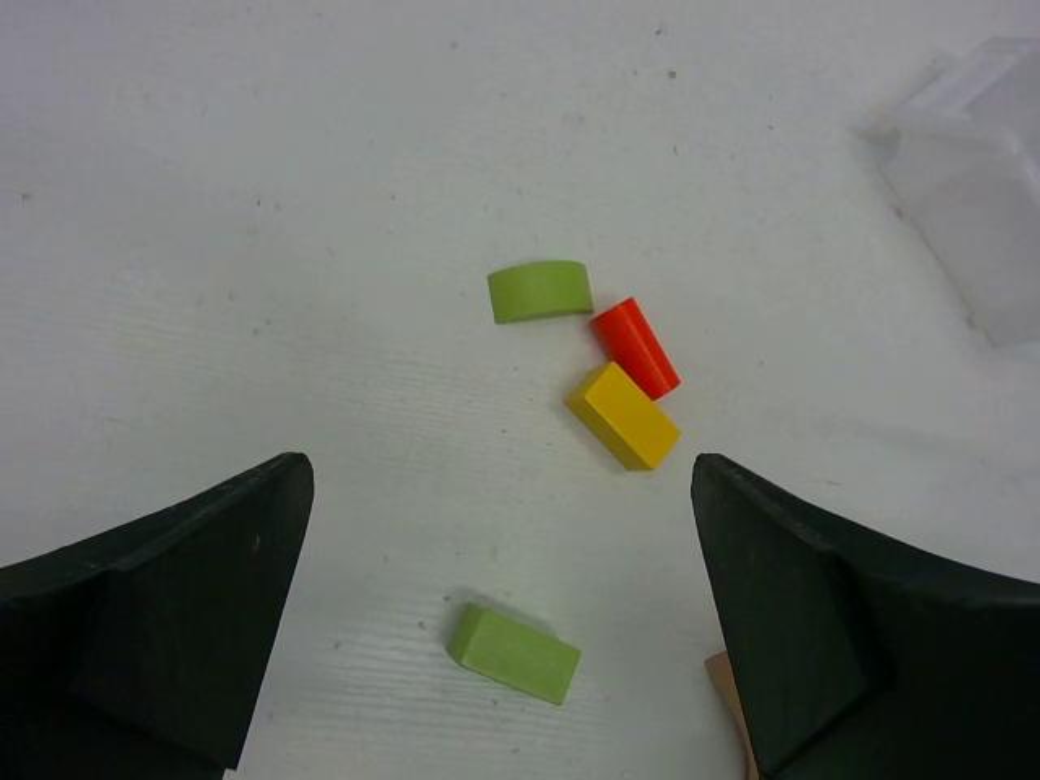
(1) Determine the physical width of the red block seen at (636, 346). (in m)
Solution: 0.022 m.
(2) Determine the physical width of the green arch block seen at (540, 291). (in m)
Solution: 0.027 m.
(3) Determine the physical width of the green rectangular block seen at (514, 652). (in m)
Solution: 0.026 m.
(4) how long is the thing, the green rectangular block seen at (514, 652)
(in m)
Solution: 0.055 m.
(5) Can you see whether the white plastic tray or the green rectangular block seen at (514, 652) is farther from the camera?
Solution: The white plastic tray.
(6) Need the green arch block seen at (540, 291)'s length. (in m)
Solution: 0.050 m.
